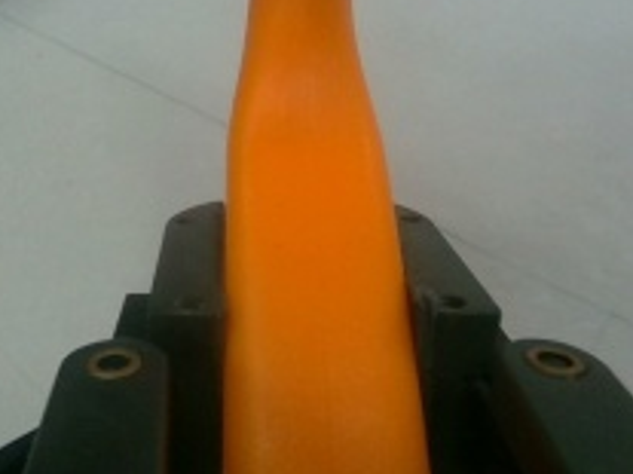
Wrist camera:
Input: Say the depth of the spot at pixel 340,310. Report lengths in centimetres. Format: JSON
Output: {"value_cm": 8.4}
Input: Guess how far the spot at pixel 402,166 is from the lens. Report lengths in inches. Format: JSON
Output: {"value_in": 7.0}
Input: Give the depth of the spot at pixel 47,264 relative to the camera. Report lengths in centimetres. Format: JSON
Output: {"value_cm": 18.8}
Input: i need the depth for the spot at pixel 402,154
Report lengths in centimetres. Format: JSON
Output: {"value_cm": 17.8}
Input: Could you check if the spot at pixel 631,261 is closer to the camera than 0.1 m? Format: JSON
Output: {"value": false}
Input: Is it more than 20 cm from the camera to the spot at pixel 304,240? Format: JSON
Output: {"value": false}
